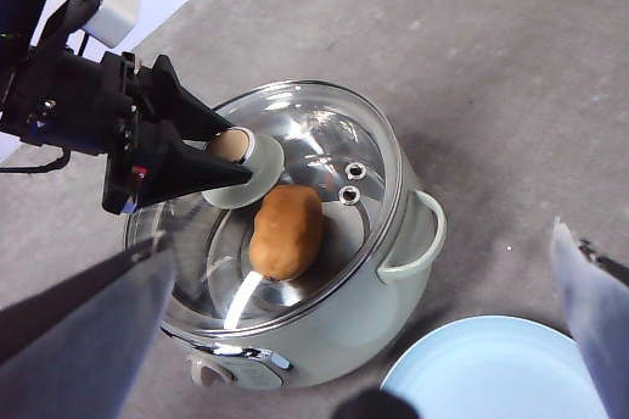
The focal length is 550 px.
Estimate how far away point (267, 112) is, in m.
0.519
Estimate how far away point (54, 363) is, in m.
0.085
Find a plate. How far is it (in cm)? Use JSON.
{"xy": [496, 375], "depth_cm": 43.6}
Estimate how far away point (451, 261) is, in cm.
51.4
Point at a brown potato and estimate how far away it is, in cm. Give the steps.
Location: (286, 240)
Endpoints: (285, 185), (285, 279)
Size in pixels = 279 - 185 = 94 px
Actual size ≈ 8.3 cm
Distance = focal length × actual size / size in pixels = 550 × 8.3 / 94 = 48.6 cm
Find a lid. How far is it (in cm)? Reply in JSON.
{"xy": [337, 140], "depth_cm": 51.7}
